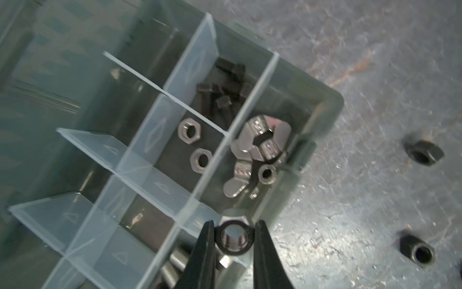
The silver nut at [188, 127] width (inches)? 1.1 in.
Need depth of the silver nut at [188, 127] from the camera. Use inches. 7.1 in.
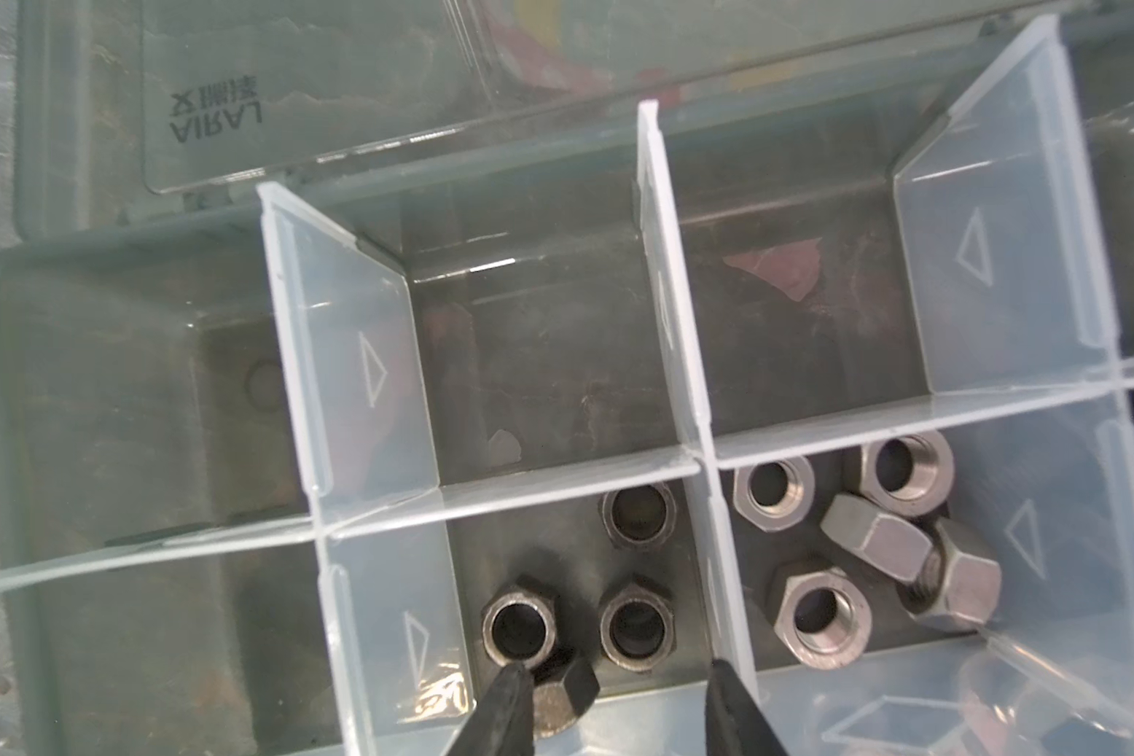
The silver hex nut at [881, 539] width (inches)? 0.5 in.
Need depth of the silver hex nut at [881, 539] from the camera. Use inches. 4.6 in.
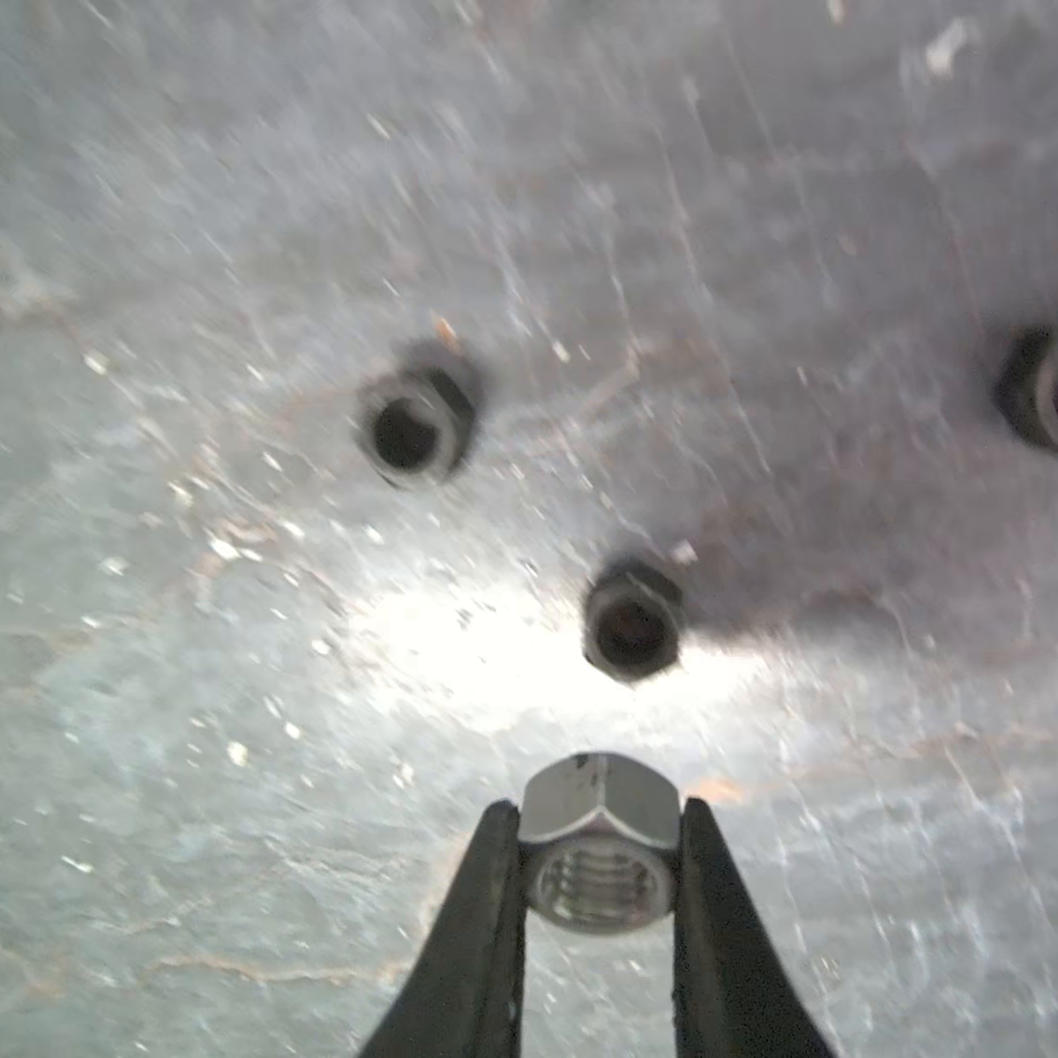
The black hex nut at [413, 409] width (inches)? 0.9 in.
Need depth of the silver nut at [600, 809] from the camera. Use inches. 3.2 in.
